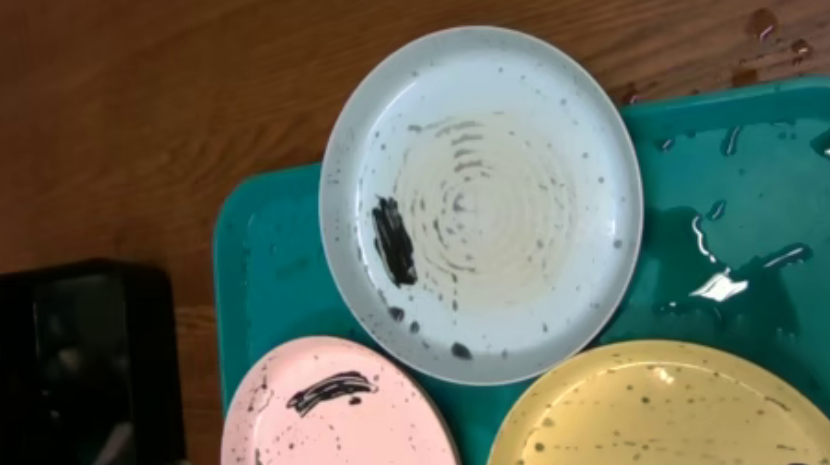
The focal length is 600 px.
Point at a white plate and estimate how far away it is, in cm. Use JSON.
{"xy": [479, 149], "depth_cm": 32.5}
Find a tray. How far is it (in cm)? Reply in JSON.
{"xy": [818, 225], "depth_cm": 27.1}
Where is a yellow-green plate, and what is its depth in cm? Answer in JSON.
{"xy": [650, 436], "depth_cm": 30.0}
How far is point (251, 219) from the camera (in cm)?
41.6
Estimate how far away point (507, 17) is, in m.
0.339
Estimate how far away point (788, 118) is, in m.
0.275
